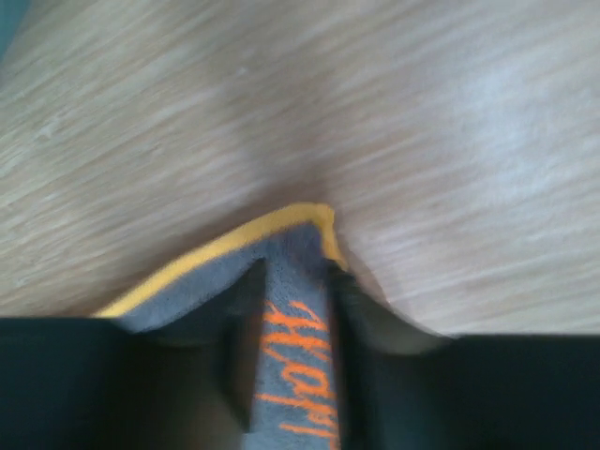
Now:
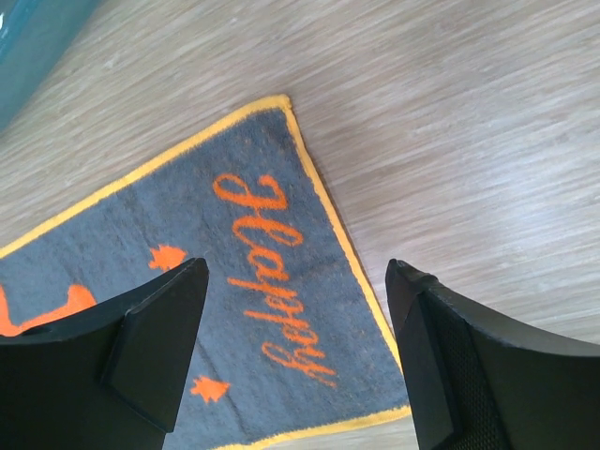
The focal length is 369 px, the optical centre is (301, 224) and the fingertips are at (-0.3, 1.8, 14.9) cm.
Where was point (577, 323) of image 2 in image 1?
out of view
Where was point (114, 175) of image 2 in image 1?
[85, 276]
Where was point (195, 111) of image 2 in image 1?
[192, 201]
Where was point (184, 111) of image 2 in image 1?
[175, 200]
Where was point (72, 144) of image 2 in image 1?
[14, 237]
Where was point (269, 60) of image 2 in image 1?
[302, 135]
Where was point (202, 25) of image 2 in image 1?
[191, 78]
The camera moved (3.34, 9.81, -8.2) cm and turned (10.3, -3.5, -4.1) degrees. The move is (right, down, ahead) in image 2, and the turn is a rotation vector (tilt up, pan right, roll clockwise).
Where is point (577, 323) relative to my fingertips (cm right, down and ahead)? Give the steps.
Same point in image 1: out of view, so can't triangulate
Depth: about 22.8 cm
Right of the camera: about 17.4 cm
Down from the camera: about 6.2 cm
From the fingertips = (right, down, depth) - fingertips = (17.4, 6.2, 22.8) - (-0.3, 1.8, 14.9) = (17.7, 4.4, 7.9) cm
Would the fingertips close on that exact spot? no
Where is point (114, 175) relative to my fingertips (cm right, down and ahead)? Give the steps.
Same point in image 1: (85, 276)
Lens distortion: small
Without the rotation = (85, 276) rotated by (-10.3, 3.5, 4.1) degrees = (101, 328)
Parallax in y = 328 - 175 = 153 px
Pixels from centre = 328 - 224 = 104 px
Depth = (focal length * move down - pixels from centre * move ahead) / parallax = (369 * 9.81 - 104 * (-8.2)) / 153 = (3619.89 - (-852.8)) / 153 = 4472.69 / 153 = 29.2 cm
Right of the camera = (x - centre x) * depth / focal length = (114 - 301) * 29.2 / 369 = -14.8 cm
Down from the camera = (y - centre y) * depth / focal length = (175 - 224) * 29.2 / 369 = -3.9 cm
From the fingertips = (right, down, depth) - fingertips = (-14.8, -3.9, 29.2) - (-0.3, 1.8, 14.9) = (-14.5, -5.7, 14.3) cm
Would the fingertips close on that exact spot? no
